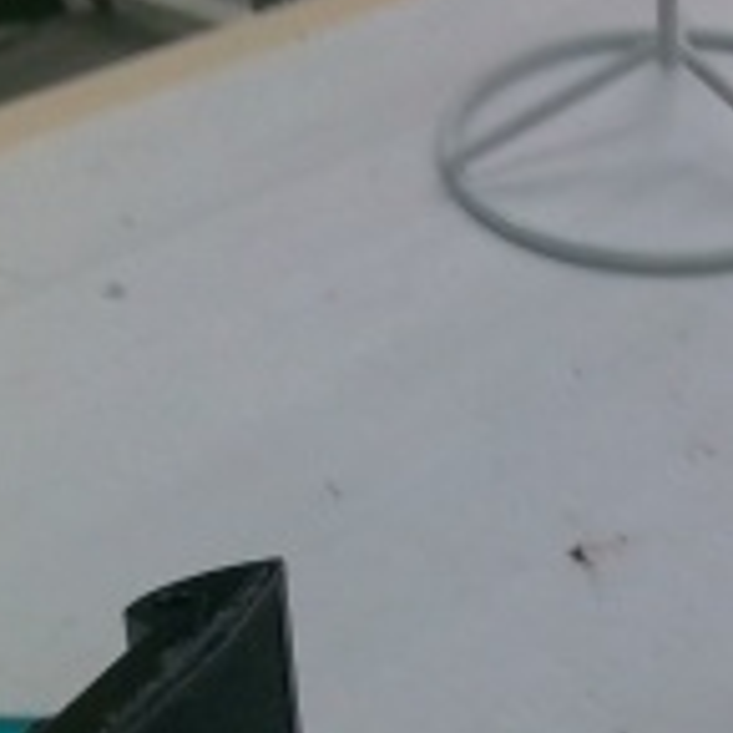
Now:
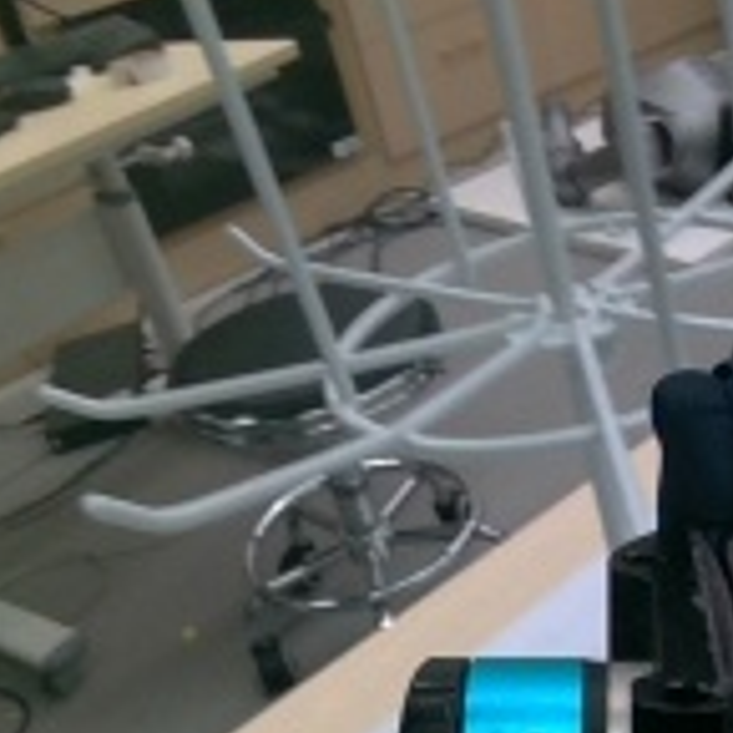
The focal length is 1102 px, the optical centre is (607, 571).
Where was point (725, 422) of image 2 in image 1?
moved
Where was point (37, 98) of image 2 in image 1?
out of view
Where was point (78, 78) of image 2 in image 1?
out of view
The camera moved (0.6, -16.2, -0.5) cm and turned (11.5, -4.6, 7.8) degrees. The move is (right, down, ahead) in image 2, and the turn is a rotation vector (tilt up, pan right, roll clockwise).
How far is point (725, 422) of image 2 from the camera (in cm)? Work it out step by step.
Match in image 1: it moved, so can't triangulate
Depth: about 10.0 cm
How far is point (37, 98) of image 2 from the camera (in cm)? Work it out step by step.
Match in image 1: out of view, so can't triangulate
Depth: about 140.6 cm
